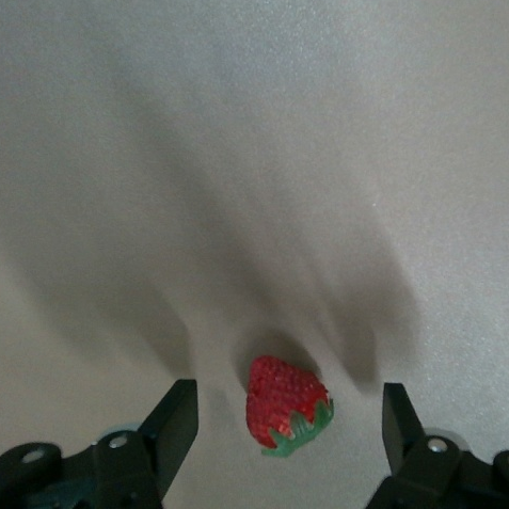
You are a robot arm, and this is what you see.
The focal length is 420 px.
Operator: up/down in my cam frame to face the strawberry
(A) up
(B) down
Robot: A
Operator: what is distance of the strawberry to the camera
(A) 6.8 cm
(B) 63.4 cm
(C) 14.3 cm
(D) 30.2 cm
Robot: C
